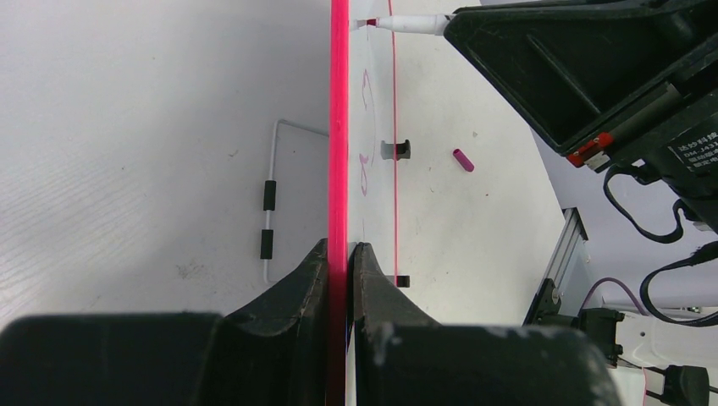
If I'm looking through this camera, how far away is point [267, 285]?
Approximately 0.325 m.
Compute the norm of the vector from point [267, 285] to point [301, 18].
I'd say 0.268 m.
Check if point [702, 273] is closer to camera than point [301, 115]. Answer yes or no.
no
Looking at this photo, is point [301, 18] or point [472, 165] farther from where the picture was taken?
Point [472, 165] sits farther back.
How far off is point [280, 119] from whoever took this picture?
Roughly 0.346 m from the viewpoint.
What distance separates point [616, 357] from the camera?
Close to 0.514 m.
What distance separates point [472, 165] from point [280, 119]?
Around 0.320 m, point to point.
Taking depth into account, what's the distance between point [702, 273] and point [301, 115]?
roughly 0.888 m
